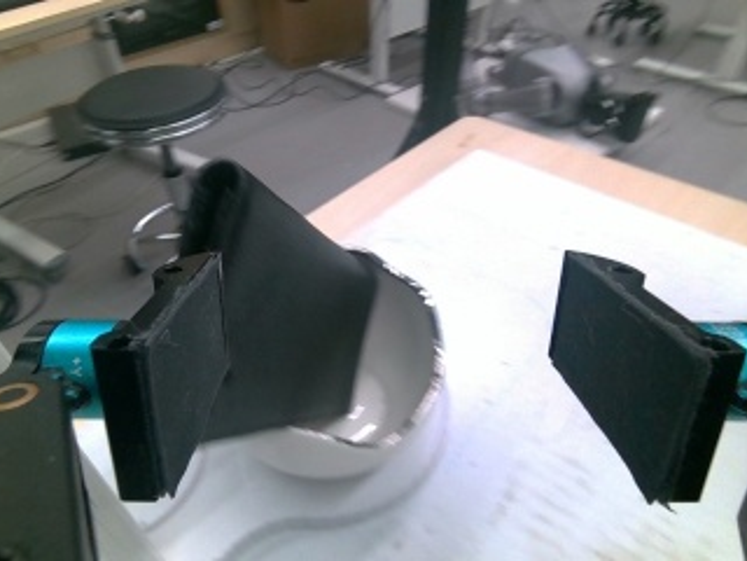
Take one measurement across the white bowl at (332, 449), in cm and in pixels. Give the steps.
True span ≈ 12.6 cm
Edge pixels: (311, 478), (419, 287)
Apparent span = √((419 − 311)² + (478 − 287)²) = 219 px
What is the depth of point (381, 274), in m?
0.323
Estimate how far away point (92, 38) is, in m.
1.634
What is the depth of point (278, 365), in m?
0.238
